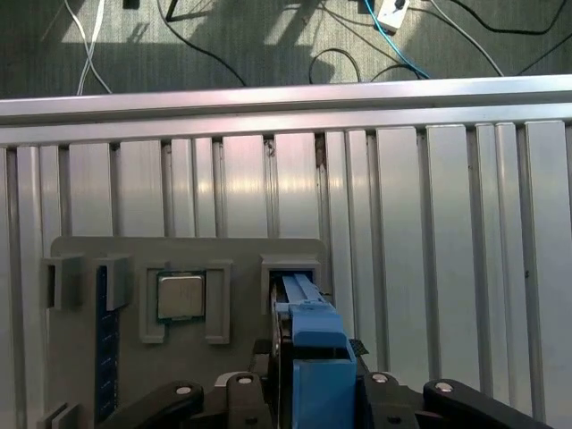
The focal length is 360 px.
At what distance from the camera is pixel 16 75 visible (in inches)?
44.04

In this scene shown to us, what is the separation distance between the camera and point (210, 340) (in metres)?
0.253

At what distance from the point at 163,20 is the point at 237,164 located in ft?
3.578

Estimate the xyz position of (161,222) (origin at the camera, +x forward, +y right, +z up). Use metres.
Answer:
(0.273, -0.094, -0.003)

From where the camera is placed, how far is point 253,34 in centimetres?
112.6

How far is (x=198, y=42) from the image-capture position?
1.123m

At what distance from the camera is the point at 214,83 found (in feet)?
3.686

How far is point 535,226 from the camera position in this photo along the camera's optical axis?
0.277m

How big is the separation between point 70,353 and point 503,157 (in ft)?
1.195

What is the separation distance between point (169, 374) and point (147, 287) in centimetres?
6.8

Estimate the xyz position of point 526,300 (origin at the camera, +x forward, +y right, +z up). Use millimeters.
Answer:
(277, 192, -65)

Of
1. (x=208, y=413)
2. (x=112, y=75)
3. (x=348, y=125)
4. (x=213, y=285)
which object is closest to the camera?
(x=208, y=413)

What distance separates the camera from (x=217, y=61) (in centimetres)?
112.4

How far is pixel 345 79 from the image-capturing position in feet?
3.713

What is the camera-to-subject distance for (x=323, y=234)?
27.6 cm

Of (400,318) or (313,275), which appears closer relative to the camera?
(313,275)

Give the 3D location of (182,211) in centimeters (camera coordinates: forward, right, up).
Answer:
(27.4, -7.8, 0.6)

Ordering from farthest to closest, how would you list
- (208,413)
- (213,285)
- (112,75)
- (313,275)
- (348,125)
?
(112,75)
(348,125)
(213,285)
(313,275)
(208,413)

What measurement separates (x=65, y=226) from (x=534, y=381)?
0.386 m

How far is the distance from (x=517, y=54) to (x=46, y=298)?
1425mm

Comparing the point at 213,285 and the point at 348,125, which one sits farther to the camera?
the point at 348,125

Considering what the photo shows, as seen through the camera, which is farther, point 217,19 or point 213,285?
point 217,19

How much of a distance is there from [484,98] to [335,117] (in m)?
0.120
